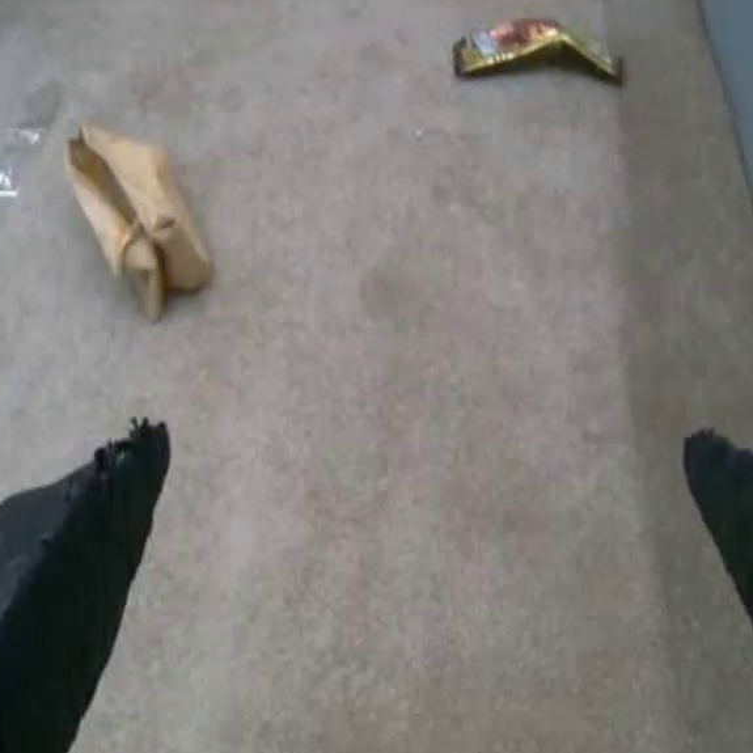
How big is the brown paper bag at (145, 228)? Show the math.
Real span ≈ 16.1 cm
Edge pixels: (96, 127), (177, 293)
Span in pixels = sqrt((177 - 96)^2 + (293 - 127)^2) = 185 px
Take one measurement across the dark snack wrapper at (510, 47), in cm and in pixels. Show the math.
Real span ≈ 17.3 cm
Edge pixels: (455, 46), (603, 51)
Span in pixels = sqrt((603 - 455)^2 + (51 - 46)^2) = 148 px
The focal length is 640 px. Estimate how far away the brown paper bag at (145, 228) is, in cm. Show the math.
Distance from the camera = focal length * real span / span in pixels = 640 * 16.1 / 185 = 55.7 cm
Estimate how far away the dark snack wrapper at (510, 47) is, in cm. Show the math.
Distance from the camera = focal length * real span / span in pixels = 640 * 17.3 / 148 = 74.8 cm
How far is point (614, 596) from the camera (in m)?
0.409
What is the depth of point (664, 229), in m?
0.592
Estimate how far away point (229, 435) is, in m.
0.494
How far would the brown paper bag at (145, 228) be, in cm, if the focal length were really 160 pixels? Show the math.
Distance from the camera = focal length * real span / span in pixels = 160 * 16.1 / 185 = 13.9 cm
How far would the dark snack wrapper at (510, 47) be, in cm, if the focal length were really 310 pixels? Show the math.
Distance from the camera = focal length * real span / span in pixels = 310 * 17.3 / 148 = 36.2 cm
